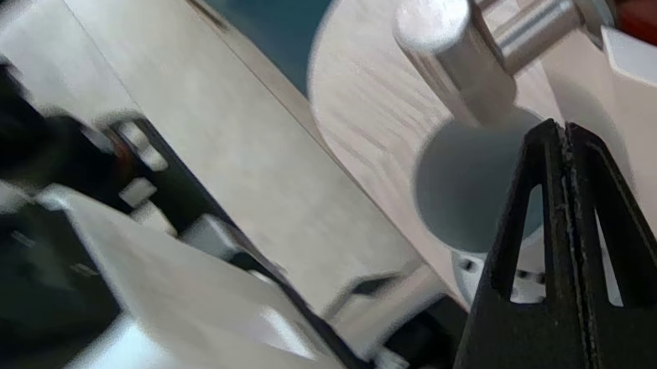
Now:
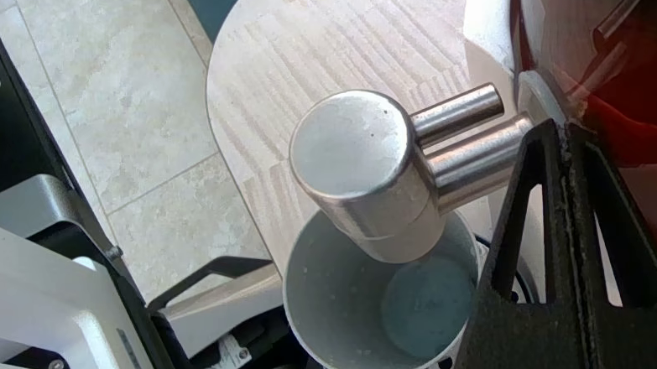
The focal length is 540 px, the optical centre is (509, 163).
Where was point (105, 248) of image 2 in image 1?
[271, 268]
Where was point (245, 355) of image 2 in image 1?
[398, 360]
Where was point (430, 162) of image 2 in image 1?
[490, 29]
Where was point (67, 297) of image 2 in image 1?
[253, 298]
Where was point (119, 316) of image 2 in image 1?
[295, 314]
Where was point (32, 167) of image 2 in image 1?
[200, 214]
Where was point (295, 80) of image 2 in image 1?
[381, 84]
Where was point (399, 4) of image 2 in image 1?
out of view
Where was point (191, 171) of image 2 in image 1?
[313, 218]
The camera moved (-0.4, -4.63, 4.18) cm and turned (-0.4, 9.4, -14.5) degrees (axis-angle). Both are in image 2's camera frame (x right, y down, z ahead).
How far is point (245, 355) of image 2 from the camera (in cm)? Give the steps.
In image 1: (398, 360)
Lens distortion: small
Without the rotation = (398, 360) rotated by (0.4, -9.4, 14.5) degrees = (254, 319)
Parallax in y = 319 - 355 = -36 px
Pixels from centre = 319 - 163 = 156 px
Depth = (focal length * move down - pixels from centre * move ahead) / parallax = (540 * (-4.63) - 156 * 4.18) / (-36) = (-2500.2 - 652.08) / (-36) = -3152.28 / (-36) = 87.6 cm
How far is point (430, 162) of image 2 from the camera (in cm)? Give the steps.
In image 1: (490, 29)
Lens distortion: small
Without the rotation = (490, 29) rotated by (0.4, -9.4, 14.5) degrees = (436, 11)
Parallax in y = 11 - 162 = -151 px
Pixels from centre = 11 - 163 = -152 px
Depth = (focal length * move down - pixels from centre * move ahead) / parallax = (540 * (-4.63) - (-152) * 4.18) / (-151) = (-2500.2 - (-635.36)) / (-151) = -1864.84 / (-151) = 12.3 cm
